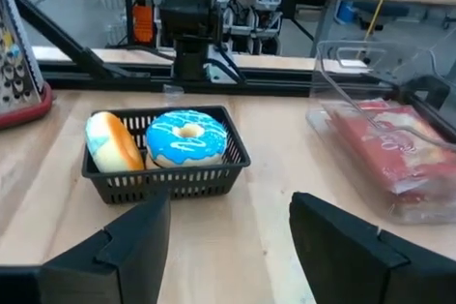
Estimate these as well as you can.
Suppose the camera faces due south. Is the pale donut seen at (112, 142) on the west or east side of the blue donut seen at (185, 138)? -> East.
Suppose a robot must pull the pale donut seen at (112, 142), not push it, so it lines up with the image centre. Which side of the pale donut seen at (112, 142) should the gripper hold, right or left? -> Right.
